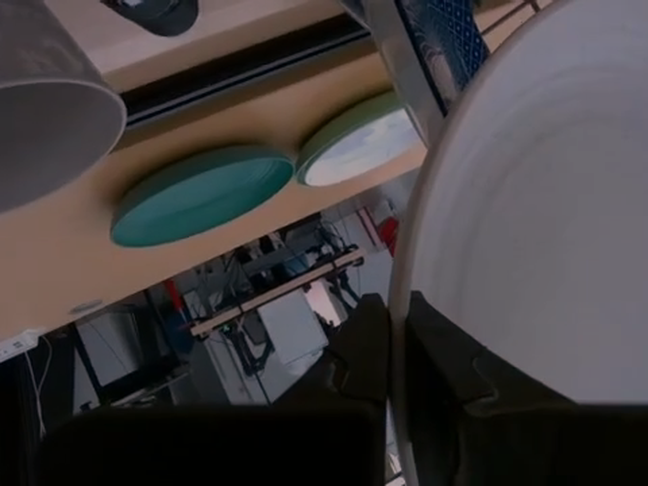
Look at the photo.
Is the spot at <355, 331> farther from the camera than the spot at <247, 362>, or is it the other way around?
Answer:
That would be the spot at <247, 362>.
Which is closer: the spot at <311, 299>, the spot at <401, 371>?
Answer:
The spot at <401, 371>.
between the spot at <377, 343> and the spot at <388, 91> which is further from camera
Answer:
The spot at <388, 91>.
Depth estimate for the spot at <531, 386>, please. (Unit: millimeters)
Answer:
It's 60 millimeters away.
